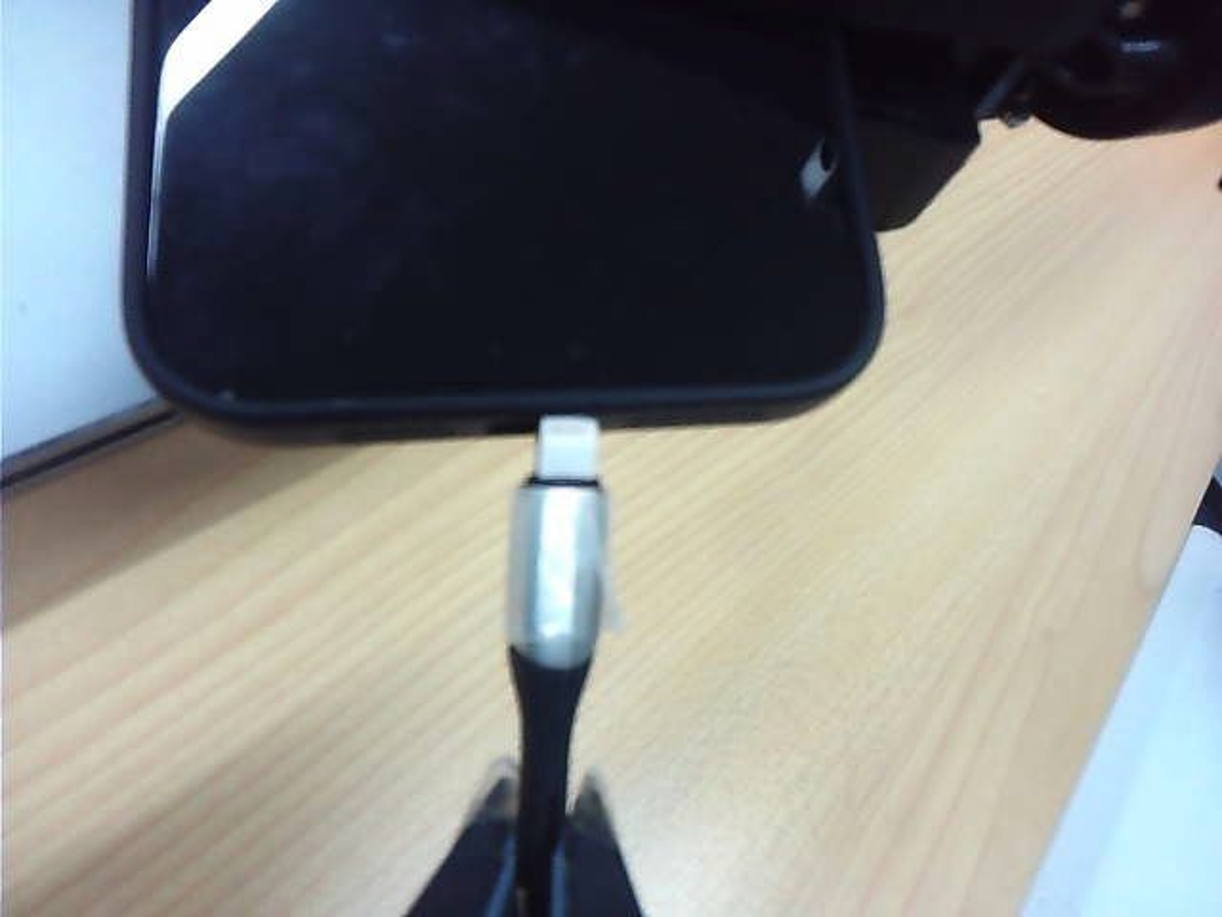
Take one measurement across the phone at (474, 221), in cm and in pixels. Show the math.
True size ≈ 7.6 cm
Edges: (125, 221), (869, 221)
Size in the image = 869 − 125 = 744 px
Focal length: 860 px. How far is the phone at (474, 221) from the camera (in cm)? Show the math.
Depth = focal length × true size ÷ size in the image = 860 × 7.6 ÷ 744 = 8.8 cm
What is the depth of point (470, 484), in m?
0.190
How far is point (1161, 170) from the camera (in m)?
0.527
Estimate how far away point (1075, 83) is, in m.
0.126
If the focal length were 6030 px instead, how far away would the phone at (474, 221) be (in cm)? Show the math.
Depth = focal length × true size ÷ size in the image = 6030 × 7.6 ÷ 744 = 61.6 cm
